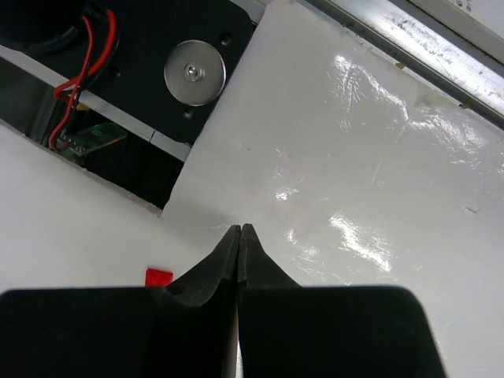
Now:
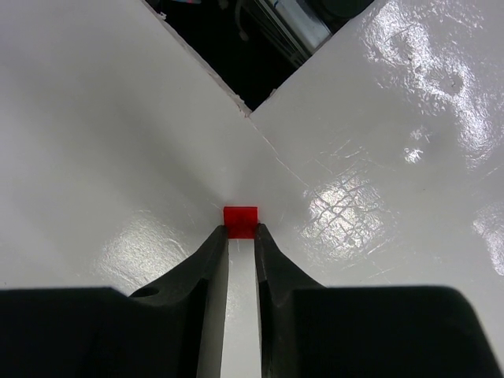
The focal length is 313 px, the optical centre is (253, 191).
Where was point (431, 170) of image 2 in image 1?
[306, 216]
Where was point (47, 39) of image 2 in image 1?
[22, 202]
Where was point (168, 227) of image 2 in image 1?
hidden
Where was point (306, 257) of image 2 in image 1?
hidden
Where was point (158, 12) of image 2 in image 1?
[82, 166]
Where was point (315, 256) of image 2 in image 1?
hidden
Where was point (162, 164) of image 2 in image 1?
[115, 262]
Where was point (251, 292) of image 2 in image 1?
hidden
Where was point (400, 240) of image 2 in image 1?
[310, 275]
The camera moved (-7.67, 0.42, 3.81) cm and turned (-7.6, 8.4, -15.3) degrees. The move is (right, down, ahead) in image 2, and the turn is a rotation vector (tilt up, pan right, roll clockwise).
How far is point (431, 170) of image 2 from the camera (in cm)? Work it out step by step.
Match in image 1: (306, 216)
Lens distortion: small
With the camera's turn undone = (306, 216) rotated by (7.6, -8.4, 15.3) degrees = (257, 182)
Parallax in x = 257 - 431 = -174 px
Pixels from centre = 257 - 253 = 4 px
Depth = (focal length * move right - pixels from centre * move ahead) / parallax = (313 * (-7.67) - 4 * 3.81) / (-174) = (-2400.71 - 15.24) / (-174) = -2415.95 / (-174) = 13.9 cm
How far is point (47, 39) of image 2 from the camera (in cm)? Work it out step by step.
Match in image 1: (22, 202)
Lens distortion: small
With the camera's turn undone = (22, 202) rotated by (7.6, -8.4, 15.3) degrees = (-51, 82)
Parallax in x = -51 - 47 = -98 px
Pixels from centre = -51 - 253 = -304 px
Depth = (focal length * move right - pixels from centre * move ahead) / parallax = (313 * (-7.67) - (-304) * 3.81) / (-98) = (-2400.71 - (-1158.24)) / (-98) = -1242.47 / (-98) = 12.7 cm
